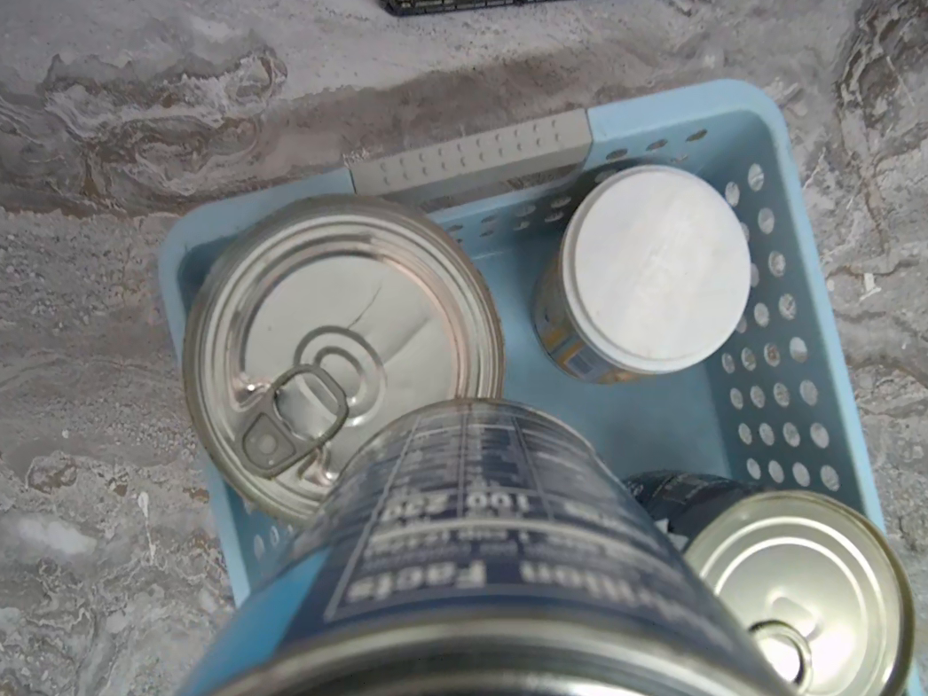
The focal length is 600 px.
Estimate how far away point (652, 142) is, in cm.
20.4
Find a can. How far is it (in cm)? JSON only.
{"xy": [793, 559], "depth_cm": 17.0}
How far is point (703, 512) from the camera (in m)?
0.178
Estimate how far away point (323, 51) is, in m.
0.269
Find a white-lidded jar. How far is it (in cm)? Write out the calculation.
Position in the image: (645, 281)
Edges: (563, 238), (734, 328)
Apparent span = √((734 − 563)² + (328 − 238)²) = 193 px
Actual span ≈ 6.4 cm
Distance = focal length × actual span / apparent span = 600 × 6.4 / 193 = 19.9 cm
